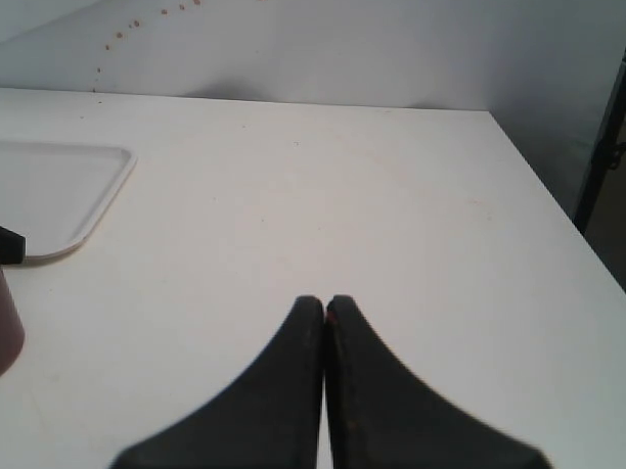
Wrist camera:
Report the depth value at the point at (624, 341).
[A] 0.742 m [B] 0.364 m [C] 0.178 m

[B]

Which one is farther, camera-wise: the point at (420, 390) or the point at (219, 112)?
[A] the point at (420, 390) [B] the point at (219, 112)

[B]

dist the point at (260, 140) to the point at (219, 112)?
[A] 0.200 m [B] 0.098 m

[B]

What's the z-distance of the point at (211, 149) from the camera?
[A] 0.312 m [B] 0.575 m

[B]

What's the depth of the point at (260, 140) in this frame?
[A] 0.602 m [B] 0.421 m [C] 0.295 m [D] 0.861 m

[A]

